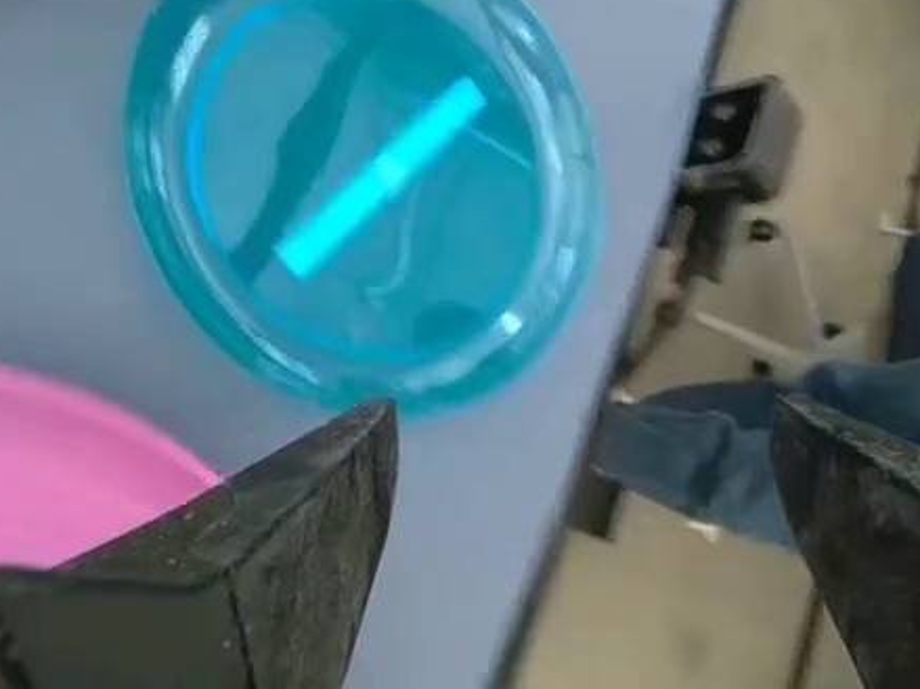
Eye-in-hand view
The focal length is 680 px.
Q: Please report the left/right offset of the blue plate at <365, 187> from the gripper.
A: left by 6.1 cm
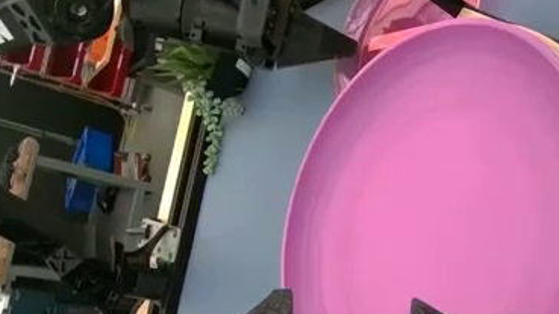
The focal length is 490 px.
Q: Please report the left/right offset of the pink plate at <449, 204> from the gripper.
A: right by 6.4 cm
